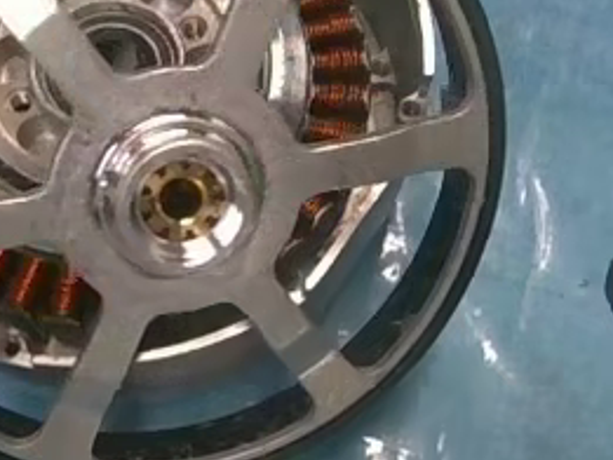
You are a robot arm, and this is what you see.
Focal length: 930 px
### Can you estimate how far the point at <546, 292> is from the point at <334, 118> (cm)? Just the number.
4.7

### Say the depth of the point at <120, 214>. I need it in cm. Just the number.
10.8

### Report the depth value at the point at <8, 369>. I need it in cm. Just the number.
11.9

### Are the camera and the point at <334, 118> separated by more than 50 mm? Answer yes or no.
Yes.

